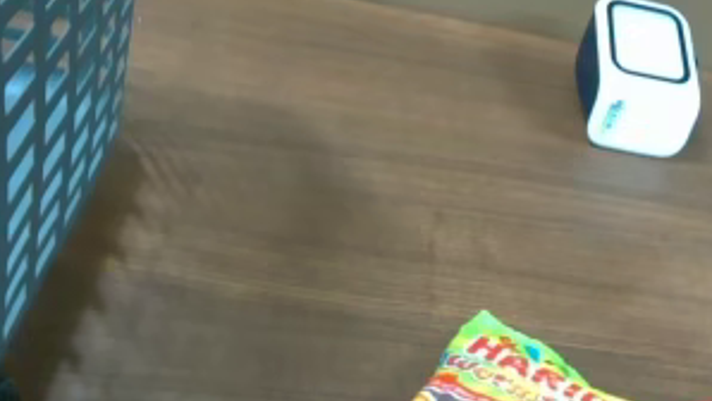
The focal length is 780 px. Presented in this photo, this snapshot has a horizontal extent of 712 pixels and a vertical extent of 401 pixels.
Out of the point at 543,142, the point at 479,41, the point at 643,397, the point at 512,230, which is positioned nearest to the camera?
the point at 643,397

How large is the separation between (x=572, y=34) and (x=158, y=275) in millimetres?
492

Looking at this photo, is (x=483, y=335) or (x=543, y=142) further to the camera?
(x=543, y=142)

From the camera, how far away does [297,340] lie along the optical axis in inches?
18.04

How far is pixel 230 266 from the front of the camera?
0.49 metres

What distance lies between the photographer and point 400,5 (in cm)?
75.4

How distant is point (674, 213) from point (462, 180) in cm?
17.3

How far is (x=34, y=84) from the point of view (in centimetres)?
30.2

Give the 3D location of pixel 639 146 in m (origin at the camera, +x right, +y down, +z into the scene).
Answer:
(0.239, -0.045, 0.636)

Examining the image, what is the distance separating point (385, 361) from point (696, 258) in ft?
0.86

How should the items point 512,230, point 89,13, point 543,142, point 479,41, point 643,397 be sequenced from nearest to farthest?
point 89,13 < point 643,397 < point 512,230 < point 543,142 < point 479,41

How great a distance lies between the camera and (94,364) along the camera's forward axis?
0.43 metres

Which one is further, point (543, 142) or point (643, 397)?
point (543, 142)

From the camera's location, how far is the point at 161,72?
24.20 inches

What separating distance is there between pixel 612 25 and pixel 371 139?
0.773 feet

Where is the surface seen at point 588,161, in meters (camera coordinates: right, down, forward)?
(0.191, -0.032, 0.623)

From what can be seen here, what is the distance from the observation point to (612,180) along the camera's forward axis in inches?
24.01

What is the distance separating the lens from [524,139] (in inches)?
24.81

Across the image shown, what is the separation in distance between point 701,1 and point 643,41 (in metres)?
0.15

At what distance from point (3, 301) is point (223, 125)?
251mm

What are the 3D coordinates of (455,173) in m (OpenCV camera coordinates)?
(0.076, -0.021, 0.586)

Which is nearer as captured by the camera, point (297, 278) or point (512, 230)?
point (297, 278)

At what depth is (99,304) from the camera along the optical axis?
0.45 meters
